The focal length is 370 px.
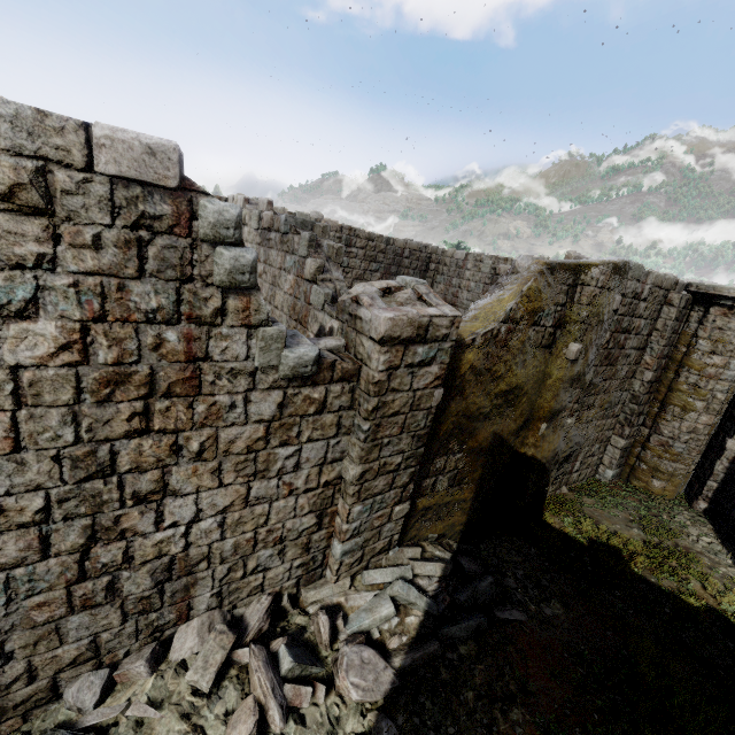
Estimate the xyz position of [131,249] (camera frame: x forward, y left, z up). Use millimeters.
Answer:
(3189, 2048, 1022)

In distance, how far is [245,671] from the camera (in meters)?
4.64

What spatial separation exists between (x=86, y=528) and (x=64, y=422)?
1.25 metres

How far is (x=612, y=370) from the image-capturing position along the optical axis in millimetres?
9594

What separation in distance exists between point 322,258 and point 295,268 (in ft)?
2.55

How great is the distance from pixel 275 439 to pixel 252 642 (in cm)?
270

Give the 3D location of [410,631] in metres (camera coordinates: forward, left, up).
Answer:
(5.82, -0.68, -4.18)

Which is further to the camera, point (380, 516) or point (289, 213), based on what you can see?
point (289, 213)

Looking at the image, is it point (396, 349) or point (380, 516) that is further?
point (380, 516)

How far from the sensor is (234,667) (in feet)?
15.1

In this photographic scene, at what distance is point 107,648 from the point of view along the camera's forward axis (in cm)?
443

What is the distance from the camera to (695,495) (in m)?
10.7

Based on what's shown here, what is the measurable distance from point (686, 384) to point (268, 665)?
39.8 ft

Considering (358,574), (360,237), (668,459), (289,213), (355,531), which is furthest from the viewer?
(360,237)

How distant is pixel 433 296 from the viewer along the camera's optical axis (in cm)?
543

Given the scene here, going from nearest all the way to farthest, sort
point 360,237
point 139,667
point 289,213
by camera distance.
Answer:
1. point 139,667
2. point 289,213
3. point 360,237

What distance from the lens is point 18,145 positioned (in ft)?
8.71

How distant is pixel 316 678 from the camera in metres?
4.90

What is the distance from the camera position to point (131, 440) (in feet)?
12.3

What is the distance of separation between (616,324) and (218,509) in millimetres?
9195

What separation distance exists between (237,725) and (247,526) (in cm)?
200

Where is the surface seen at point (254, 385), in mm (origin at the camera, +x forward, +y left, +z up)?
(4234, 1303, -205)

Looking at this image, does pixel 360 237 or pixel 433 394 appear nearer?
pixel 433 394
